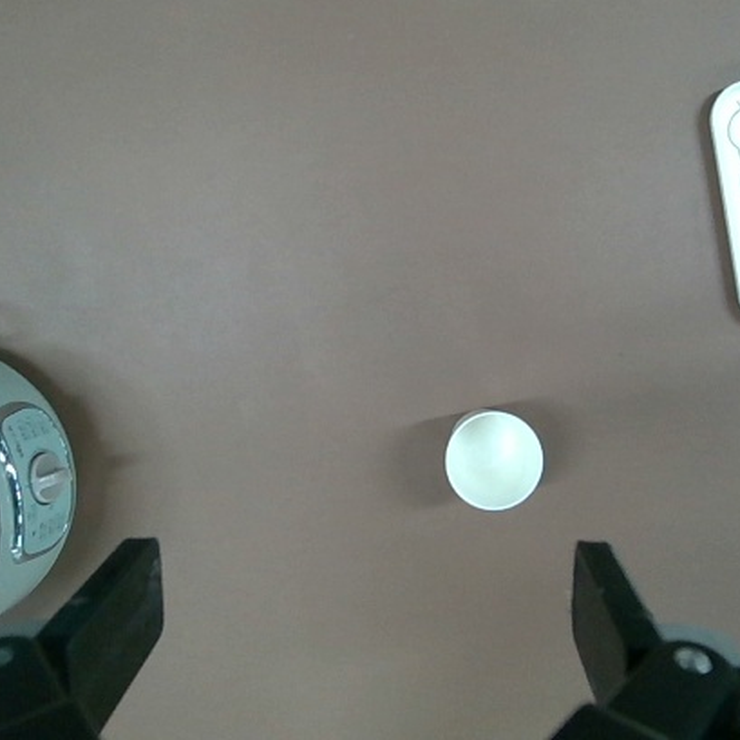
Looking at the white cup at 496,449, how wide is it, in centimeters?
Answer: 7.6
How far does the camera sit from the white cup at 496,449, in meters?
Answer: 0.562
